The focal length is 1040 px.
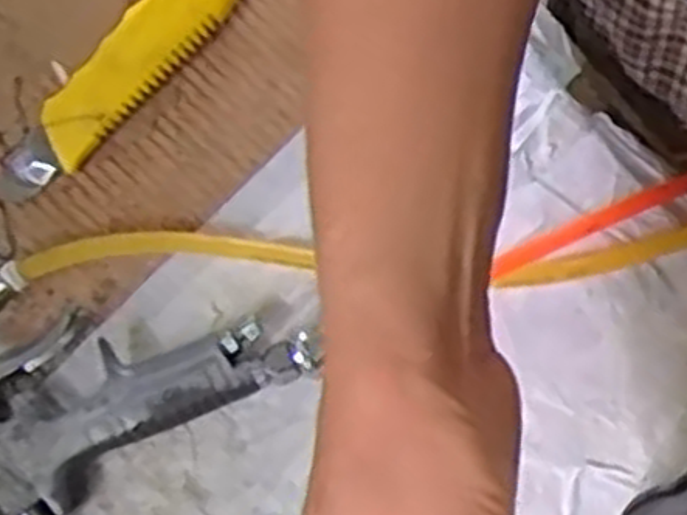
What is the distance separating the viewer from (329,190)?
0.972 ft

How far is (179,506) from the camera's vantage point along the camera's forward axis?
0.47 m

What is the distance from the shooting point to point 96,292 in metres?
0.48

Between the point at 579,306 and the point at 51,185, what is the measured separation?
246mm

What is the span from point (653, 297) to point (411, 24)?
214mm

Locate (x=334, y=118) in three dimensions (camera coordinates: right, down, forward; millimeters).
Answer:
(-3, -41, 303)

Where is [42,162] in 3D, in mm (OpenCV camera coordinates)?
(-137, -44, 483)

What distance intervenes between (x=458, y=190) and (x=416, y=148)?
0.02 m

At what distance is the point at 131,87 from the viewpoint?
19.03 inches

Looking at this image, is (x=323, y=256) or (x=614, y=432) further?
(x=614, y=432)

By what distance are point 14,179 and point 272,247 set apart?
12.6cm

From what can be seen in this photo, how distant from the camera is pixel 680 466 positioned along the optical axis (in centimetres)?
44.6

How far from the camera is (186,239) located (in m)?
0.47

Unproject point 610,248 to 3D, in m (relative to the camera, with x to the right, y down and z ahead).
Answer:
(0.120, -0.004, 0.466)

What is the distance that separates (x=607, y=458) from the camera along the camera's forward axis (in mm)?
452

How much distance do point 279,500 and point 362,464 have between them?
0.20 m

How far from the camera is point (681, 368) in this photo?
455 mm

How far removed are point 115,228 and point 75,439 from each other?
94mm

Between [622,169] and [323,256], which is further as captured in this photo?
[622,169]

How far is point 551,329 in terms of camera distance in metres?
0.46
